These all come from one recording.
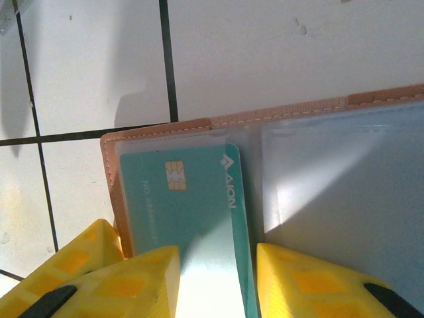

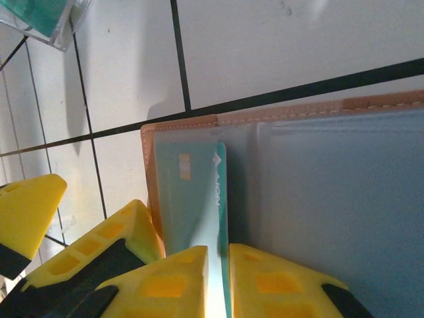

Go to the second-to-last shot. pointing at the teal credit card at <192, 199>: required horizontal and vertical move 9 millimeters to the left and 18 millimeters up
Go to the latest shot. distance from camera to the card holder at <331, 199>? Approx. 79 millimeters
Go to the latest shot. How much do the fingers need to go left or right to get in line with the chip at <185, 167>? 13 millimeters to the left
